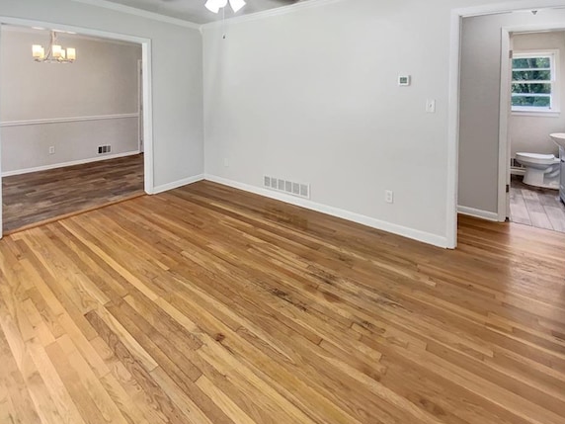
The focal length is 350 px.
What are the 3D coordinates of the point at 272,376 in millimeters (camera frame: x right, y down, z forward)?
(-55, 848, 1812)

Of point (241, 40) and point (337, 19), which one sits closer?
point (337, 19)

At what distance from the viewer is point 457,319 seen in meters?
2.27

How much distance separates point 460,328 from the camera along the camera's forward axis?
2186 mm

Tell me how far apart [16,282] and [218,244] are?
1623 millimetres

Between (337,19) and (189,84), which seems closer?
(337,19)

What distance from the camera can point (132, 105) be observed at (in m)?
7.72

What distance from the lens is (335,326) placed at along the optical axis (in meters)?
2.20

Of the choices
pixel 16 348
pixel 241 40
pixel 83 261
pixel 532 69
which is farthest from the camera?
pixel 532 69

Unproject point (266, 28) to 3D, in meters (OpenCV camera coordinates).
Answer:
(-0.21, -2.39, 4.43)

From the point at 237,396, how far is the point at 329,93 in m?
3.29

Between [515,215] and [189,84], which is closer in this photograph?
[515,215]

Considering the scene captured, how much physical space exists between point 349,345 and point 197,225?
92.0 inches

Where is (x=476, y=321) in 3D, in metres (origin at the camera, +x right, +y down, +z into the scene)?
(1.24, 0.70, 2.25)

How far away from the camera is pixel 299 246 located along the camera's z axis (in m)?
3.35

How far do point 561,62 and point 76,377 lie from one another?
7.67 m

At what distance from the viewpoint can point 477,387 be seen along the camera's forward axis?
1740mm

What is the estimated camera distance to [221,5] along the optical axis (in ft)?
8.24

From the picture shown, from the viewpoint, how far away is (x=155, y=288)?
8.55 feet

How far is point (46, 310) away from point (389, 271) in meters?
2.54

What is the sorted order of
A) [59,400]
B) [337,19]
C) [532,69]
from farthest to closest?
[532,69] → [337,19] → [59,400]

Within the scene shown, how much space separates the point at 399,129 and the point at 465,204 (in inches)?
59.8

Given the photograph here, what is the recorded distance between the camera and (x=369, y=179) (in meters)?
3.81
